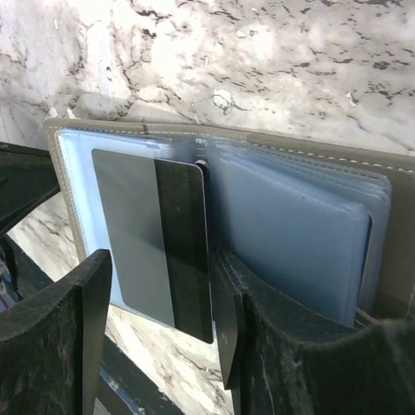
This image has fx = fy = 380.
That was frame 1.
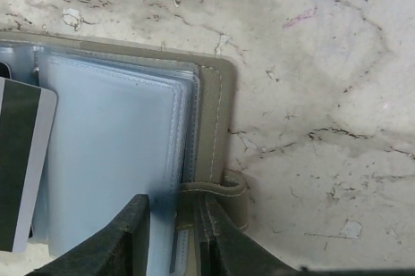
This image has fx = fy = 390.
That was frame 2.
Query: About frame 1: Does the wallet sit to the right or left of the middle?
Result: right
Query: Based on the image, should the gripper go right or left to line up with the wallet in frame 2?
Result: left
